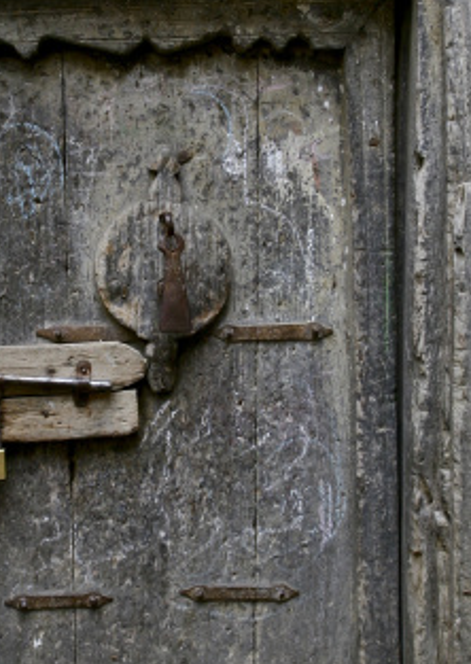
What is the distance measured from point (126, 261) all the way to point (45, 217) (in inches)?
6.6

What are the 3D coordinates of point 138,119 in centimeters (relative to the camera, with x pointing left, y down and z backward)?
(17, -38, -196)

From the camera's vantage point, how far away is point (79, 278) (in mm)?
1969

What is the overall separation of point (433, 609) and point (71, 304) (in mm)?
823

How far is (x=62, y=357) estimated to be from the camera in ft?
6.36

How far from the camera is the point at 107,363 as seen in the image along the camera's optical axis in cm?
195

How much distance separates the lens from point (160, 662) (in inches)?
80.0

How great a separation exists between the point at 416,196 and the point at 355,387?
36cm

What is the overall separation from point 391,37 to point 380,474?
2.55ft

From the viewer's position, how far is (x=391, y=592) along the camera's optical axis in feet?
6.68

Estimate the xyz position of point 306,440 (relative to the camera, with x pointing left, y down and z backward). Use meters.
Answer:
(-0.13, 0.20, -2.03)

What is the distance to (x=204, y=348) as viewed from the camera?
1998 millimetres

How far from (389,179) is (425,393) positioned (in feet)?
1.28

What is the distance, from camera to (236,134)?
198 centimetres

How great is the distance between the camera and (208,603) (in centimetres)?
203

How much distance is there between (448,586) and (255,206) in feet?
2.40

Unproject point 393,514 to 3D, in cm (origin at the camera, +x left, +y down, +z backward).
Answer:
(-28, 33, -203)

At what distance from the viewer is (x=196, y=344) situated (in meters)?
1.99
